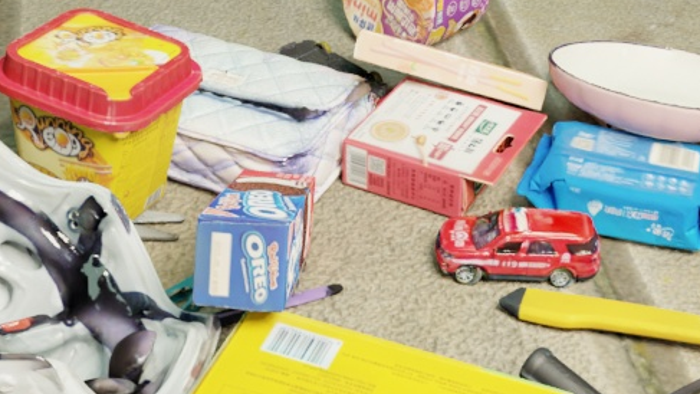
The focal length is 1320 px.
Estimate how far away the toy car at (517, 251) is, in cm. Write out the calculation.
Endpoints: (434, 243), (599, 248)
Physical size ≈ 11.9 cm
Size in pixels = √((599 - 434)² + (248 - 243)²) = 165 px
Depth = focal length × physical size / size in pixels = 1320 × 11.9 / 165 = 95.2 cm
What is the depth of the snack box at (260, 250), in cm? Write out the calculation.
Endpoints: (252, 171), (252, 311)
Physical size ≈ 9.1 cm
Size in pixels = 311 - 171 = 140 px
Depth = focal length × physical size / size in pixels = 1320 × 9.1 / 140 = 85.8 cm
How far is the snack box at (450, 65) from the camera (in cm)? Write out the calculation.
Endpoints: (355, 44), (544, 96)
Physical size ≈ 16.2 cm
Size in pixels = √((544 - 355)² + (96 - 44)²) = 196 px
Depth = focal length × physical size / size in pixels = 1320 × 16.2 / 196 = 109.1 cm
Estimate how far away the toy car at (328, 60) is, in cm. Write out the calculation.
Endpoints: (284, 44), (388, 89)
Physical size ≈ 9.6 cm
Size in pixels = √((388 - 284)² + (89 - 44)²) = 113 px
Depth = focal length × physical size / size in pixels = 1320 × 9.6 / 113 = 112.1 cm
